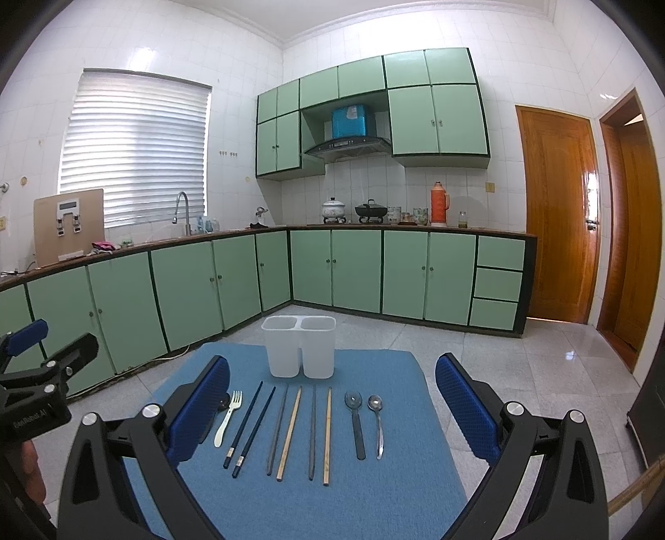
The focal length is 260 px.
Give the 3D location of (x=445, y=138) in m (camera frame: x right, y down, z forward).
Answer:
(0.861, -1.099, 1.587)

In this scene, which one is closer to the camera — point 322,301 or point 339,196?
point 322,301

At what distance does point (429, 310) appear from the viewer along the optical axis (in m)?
1.89

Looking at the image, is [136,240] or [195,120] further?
[195,120]

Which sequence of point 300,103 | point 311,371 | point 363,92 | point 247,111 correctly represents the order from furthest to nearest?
1. point 247,111
2. point 300,103
3. point 363,92
4. point 311,371

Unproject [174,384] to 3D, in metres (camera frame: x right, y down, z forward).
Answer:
(-0.363, 0.232, 0.471)

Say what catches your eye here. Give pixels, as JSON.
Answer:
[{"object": "blue mat", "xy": [374, 511]}]

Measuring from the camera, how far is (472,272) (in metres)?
1.65

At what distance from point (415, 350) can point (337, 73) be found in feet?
8.24

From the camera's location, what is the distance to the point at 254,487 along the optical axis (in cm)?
25.2

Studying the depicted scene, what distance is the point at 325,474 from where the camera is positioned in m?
0.28

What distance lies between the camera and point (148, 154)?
1501 millimetres

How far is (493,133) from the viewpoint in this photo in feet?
5.57

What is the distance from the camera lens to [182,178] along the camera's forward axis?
72.73 inches

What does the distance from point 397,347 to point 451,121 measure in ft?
5.73

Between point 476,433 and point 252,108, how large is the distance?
323.1cm

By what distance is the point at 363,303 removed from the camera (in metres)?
2.18

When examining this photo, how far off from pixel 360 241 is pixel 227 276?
1.09 m
